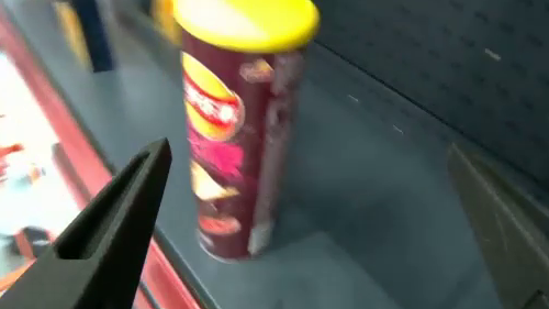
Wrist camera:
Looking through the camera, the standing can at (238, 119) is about 0.21 metres away.
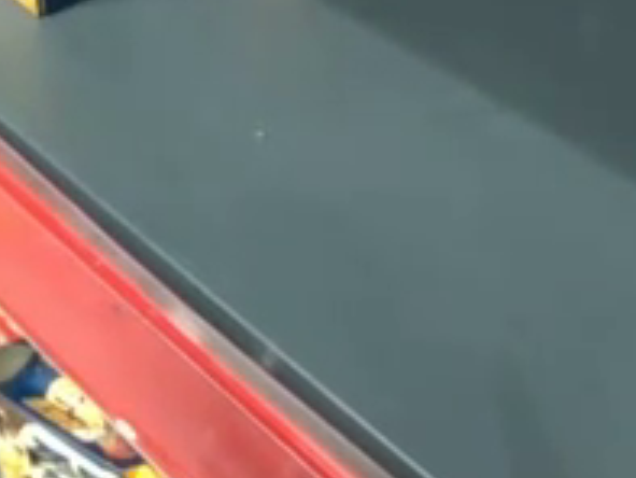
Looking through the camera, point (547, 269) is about 0.30 metres away.
